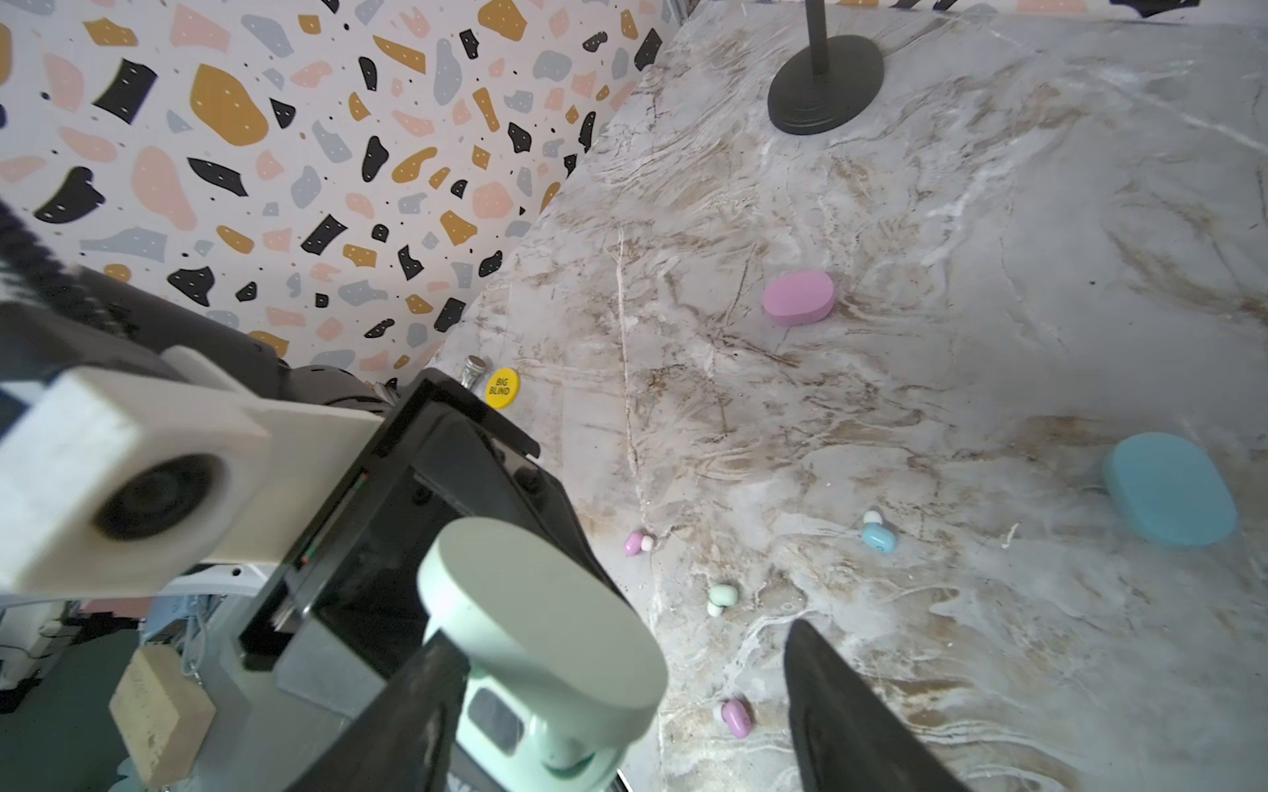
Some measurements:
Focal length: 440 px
Would the yellow chip located at column 502, row 388 need a longer hook than the lid located at column 549, row 617 to pull it in to the camera?

yes

Someone ordered these by distance from the lens, farthest first: the lid located at column 549, row 617, then the yellow chip located at column 502, row 388. Is that wrong or correct?

wrong

